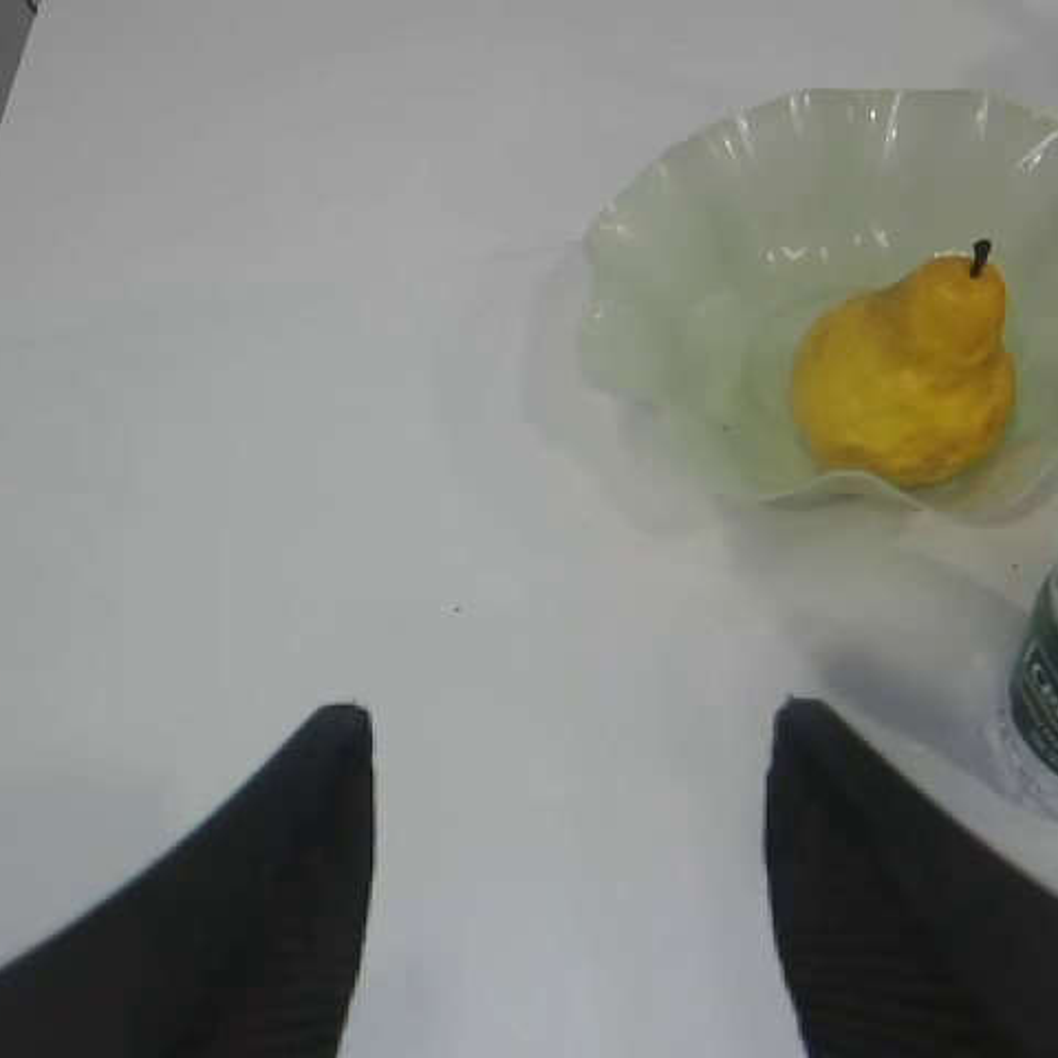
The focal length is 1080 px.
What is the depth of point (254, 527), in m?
0.428
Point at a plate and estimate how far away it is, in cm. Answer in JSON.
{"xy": [724, 197], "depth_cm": 45.8}
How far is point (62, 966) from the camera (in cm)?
7.0
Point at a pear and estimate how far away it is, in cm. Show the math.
Location: (904, 373)
Edges: (873, 291), (955, 476)
Apparent size = sqrt((955 - 873)^2 + (476 - 291)^2) = 202 px
Actual size: about 6.9 cm
Depth = focal length * actual size / apparent size = 1080 * 6.9 / 202 = 36.9 cm
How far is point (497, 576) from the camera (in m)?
0.398
